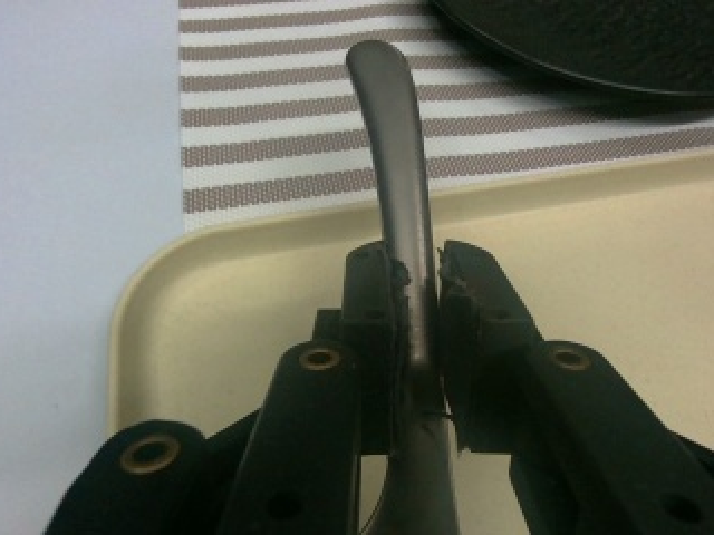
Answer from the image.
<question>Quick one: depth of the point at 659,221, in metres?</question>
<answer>The depth is 0.181 m.</answer>
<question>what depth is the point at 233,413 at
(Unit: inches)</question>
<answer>Approximately 5.5 in.</answer>
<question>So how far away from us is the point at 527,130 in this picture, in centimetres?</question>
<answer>About 21.0 cm from the camera.</answer>
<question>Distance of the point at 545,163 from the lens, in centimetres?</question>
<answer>About 20.0 cm.</answer>
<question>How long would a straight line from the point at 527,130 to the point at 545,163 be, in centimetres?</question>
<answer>Approximately 2.0 cm.</answer>
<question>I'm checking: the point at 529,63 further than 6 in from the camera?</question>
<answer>Yep.</answer>
